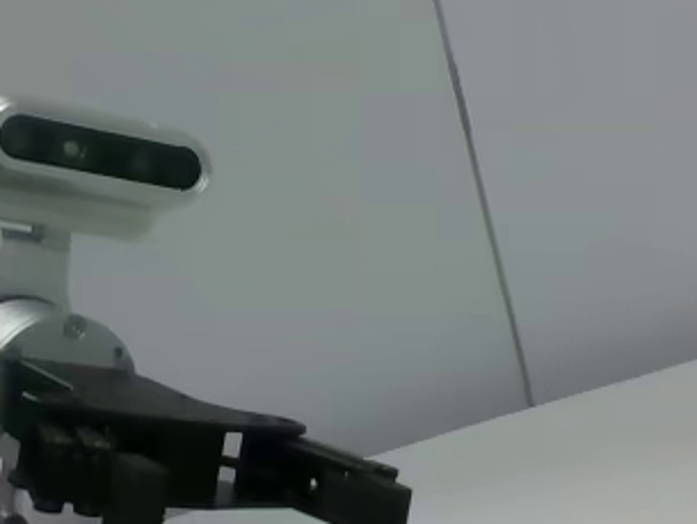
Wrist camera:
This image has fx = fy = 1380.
(1) How far is the point at (202,323) from me, looking through this camera (cm)? Format: JSON
Solution: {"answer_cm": 93.8}
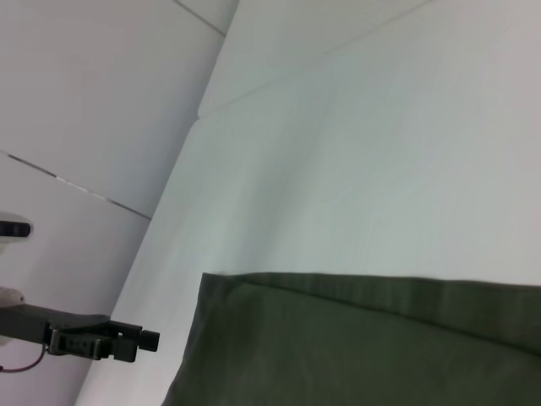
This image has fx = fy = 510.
(2) How far is the shirt at (363,347) from me, looking through this camera (cm)? Format: JSON
Solution: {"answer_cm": 36.4}
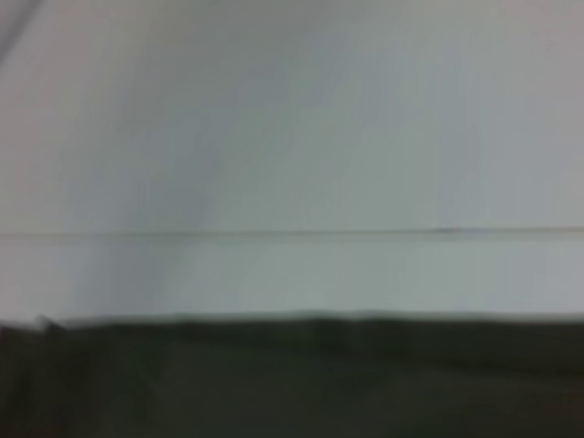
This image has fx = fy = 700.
(3) How far is the shirt at (298,417) from me, looking through this camera (cm)? Format: JSON
Solution: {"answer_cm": 41.2}
